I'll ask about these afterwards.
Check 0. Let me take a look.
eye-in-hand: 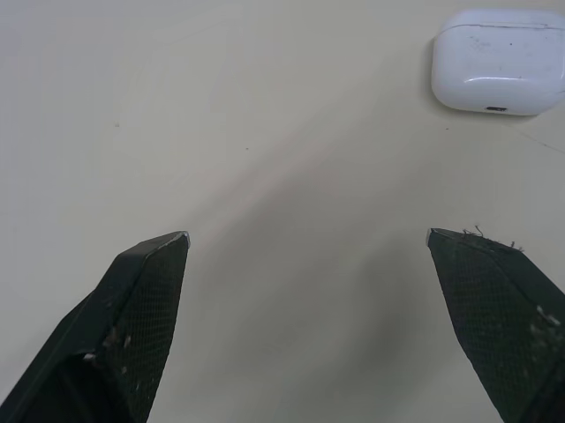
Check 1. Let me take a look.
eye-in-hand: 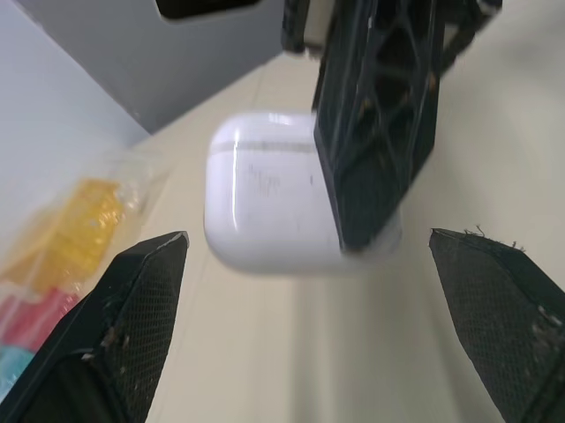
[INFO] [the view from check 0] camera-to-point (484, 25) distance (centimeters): 12.5
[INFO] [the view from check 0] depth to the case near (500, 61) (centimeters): 12.1
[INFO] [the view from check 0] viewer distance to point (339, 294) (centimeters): 12.2
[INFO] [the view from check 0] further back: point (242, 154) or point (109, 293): point (242, 154)
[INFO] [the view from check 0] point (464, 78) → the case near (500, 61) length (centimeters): 1.3
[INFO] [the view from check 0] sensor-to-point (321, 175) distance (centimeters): 14.2
